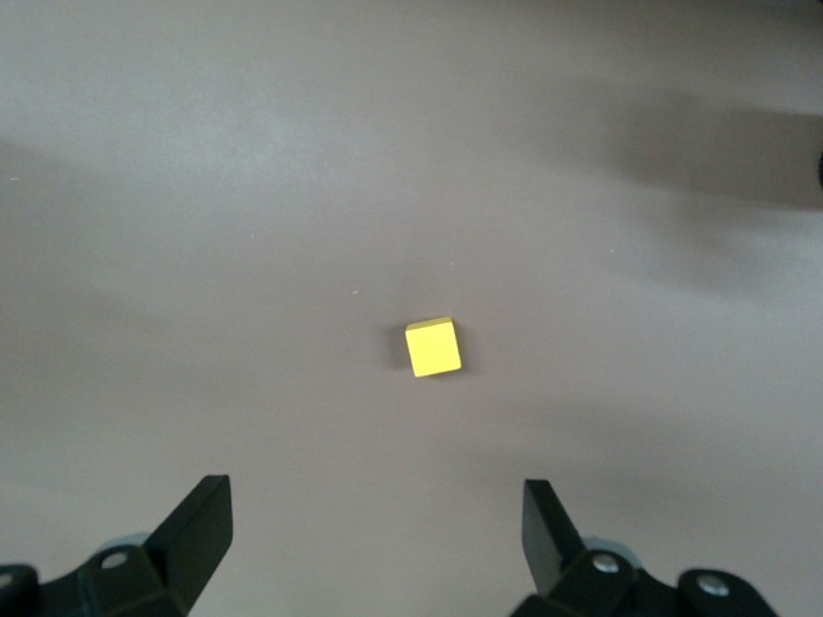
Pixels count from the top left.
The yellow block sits 511 mm from the camera.
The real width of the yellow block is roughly 49 mm.
